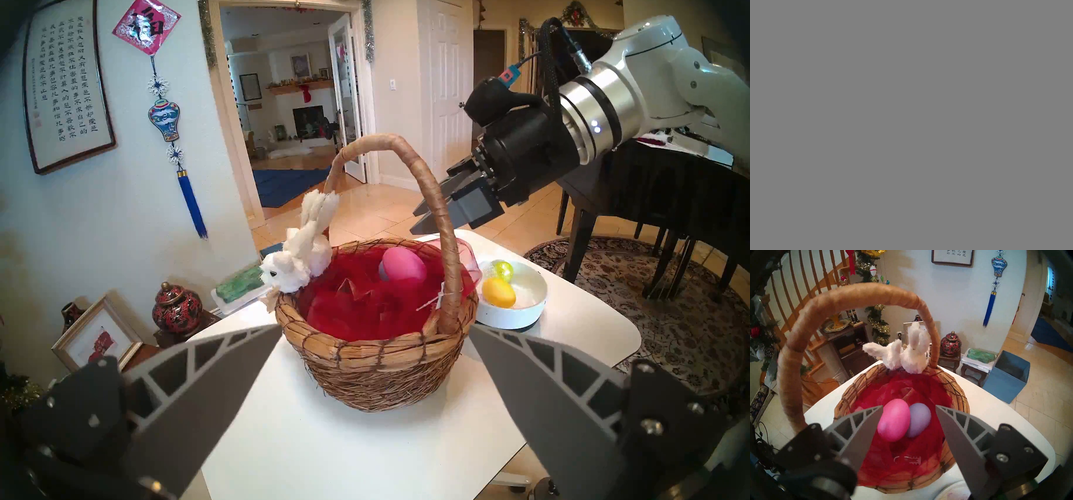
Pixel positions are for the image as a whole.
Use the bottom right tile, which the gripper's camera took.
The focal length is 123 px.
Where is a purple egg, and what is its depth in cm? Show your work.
Pixel: (918, 419)
Edges: (917, 435), (921, 403)
Span in the image = √((921 - 917)² + (435 - 403)²) = 32 px
Real span ≈ 4.6 cm
Distance = focal length · real span / span in the image = 123 · 4.6 / 32 = 17.7 cm
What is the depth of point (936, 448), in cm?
14.9
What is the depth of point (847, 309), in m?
0.070
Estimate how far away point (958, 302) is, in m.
1.141
